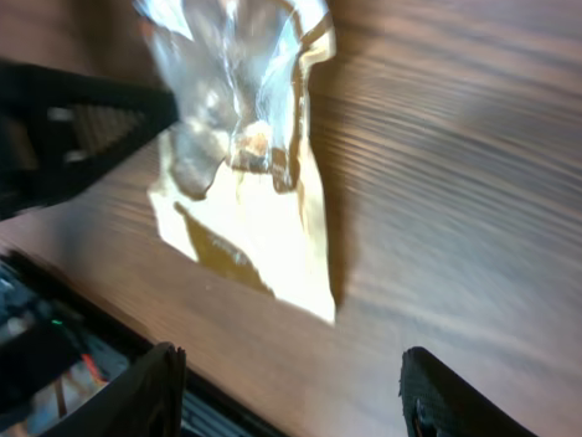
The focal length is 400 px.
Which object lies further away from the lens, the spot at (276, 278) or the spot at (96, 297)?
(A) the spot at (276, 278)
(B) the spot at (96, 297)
B
